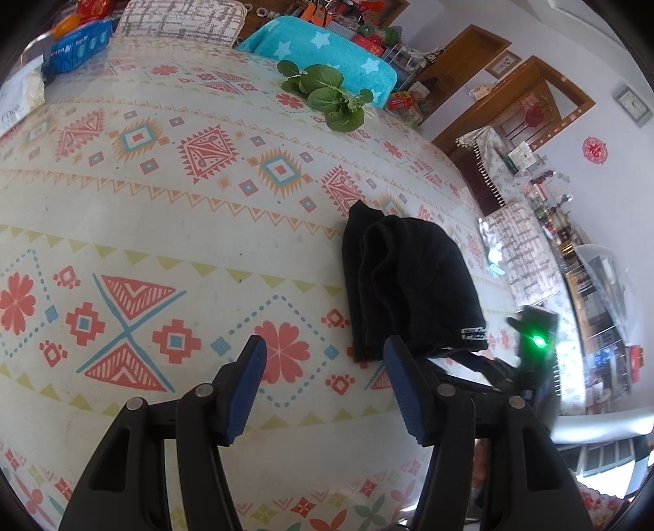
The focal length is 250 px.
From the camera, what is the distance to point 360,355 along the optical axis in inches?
8.90

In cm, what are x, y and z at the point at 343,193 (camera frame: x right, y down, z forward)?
(2.5, -10.8, 32.1)

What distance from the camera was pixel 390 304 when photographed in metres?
0.22

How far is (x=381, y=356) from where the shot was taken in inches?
8.92

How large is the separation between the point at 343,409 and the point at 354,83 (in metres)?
0.78

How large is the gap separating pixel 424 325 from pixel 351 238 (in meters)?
0.12

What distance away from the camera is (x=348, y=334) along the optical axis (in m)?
0.23

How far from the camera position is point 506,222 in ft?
2.60

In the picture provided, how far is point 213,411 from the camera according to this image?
0.07 metres

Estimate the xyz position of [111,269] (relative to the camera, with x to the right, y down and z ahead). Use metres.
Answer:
(-0.165, -0.004, 0.142)

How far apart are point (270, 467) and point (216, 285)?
0.15m

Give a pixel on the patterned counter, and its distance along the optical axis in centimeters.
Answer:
(172, 228), 18.3 centimeters

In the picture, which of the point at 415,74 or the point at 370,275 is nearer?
the point at 370,275

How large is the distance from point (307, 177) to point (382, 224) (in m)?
0.12

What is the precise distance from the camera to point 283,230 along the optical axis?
9.60 inches

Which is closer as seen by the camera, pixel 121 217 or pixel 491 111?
pixel 121 217

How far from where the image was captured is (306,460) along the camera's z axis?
0.16 meters

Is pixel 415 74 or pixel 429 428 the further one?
pixel 415 74
